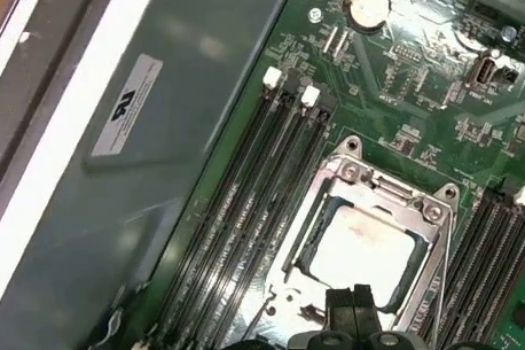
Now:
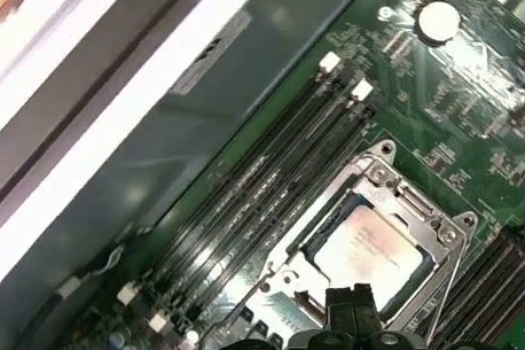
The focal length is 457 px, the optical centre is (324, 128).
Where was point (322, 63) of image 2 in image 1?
[265, 80]
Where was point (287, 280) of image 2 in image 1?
[290, 298]
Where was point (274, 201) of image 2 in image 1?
[257, 225]
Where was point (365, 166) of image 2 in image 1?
[335, 168]
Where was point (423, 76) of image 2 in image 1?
[368, 65]
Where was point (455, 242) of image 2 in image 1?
[442, 217]
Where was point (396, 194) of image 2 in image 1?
[372, 186]
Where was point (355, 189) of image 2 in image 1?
[332, 192]
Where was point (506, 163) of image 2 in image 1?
[471, 127]
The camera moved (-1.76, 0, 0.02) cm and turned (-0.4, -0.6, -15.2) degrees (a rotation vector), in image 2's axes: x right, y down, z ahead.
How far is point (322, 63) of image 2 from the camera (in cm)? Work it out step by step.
Match in image 1: (265, 80)
Lens distortion: small
Corrected for the turn = (265, 80) rotated by (0.4, 0.6, 15.2) degrees = (285, 64)
Shift in x = 285 - 322 = -37 px
Pixels from centre = 285 - 324 = -39 px
Depth = (focal length * move right - pixels from centre * move ahead) / shift = (457 * (-1.76) - (-39) * 0.02) / (-37) = (-804.32 - (-0.78)) / (-37) = -803.54 / (-37) = 21.7 cm
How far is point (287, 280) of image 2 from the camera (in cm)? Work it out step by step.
Match in image 1: (290, 298)
Lens distortion: small
Corrected for the turn = (290, 298) rotated by (0.4, 0.6, 15.2) degrees = (252, 280)
Shift in x = 252 - 287 = -35 px
Pixels from centre = 252 - 324 = -72 px
Depth = (focal length * move right - pixels from centre * move ahead) / shift = (457 * (-1.76) - (-72) * 0.02) / (-35) = (-804.32 - (-1.44)) / (-35) = -802.88 / (-35) = 22.9 cm
